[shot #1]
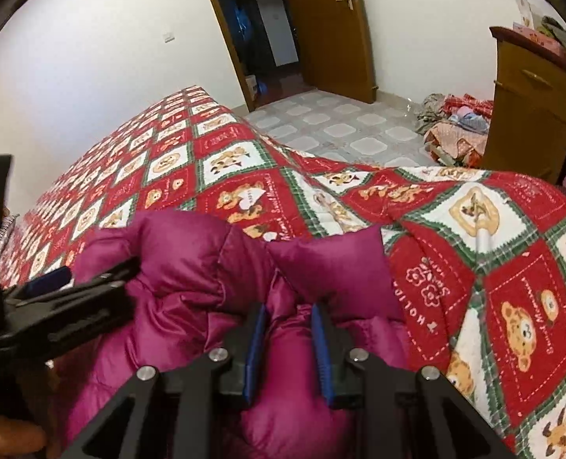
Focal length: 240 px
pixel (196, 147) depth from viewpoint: 33 cm.
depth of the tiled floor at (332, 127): 145 cm.
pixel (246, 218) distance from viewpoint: 19 cm.
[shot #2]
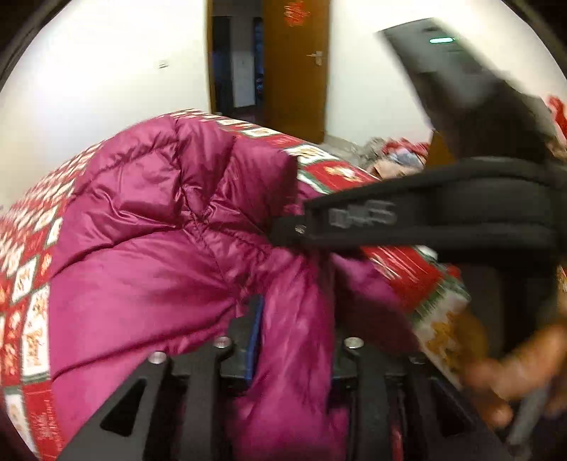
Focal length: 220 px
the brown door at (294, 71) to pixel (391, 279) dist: 229 cm.
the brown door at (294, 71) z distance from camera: 166 cm.
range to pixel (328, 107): 173 cm.
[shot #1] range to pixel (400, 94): 137 cm.
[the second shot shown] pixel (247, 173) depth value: 15 cm.
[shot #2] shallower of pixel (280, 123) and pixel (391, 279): Pixel (391, 279).
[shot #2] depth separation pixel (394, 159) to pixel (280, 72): 56 cm.
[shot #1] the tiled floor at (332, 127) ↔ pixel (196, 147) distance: 132 cm.
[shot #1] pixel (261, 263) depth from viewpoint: 12 cm.
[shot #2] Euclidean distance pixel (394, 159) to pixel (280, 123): 154 cm.
